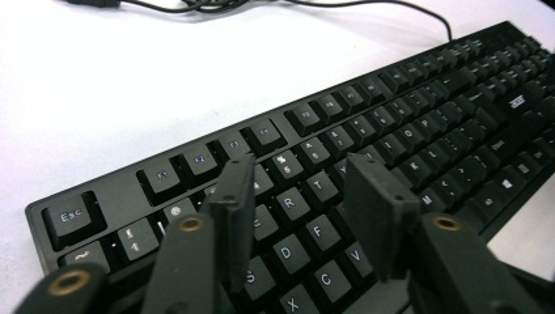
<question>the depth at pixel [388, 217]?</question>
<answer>7.1 cm</answer>
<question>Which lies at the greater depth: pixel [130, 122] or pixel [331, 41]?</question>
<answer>pixel [331, 41]</answer>
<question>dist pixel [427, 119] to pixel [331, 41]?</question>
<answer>11.1 cm</answer>
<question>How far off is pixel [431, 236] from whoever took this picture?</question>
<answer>6.1 cm</answer>
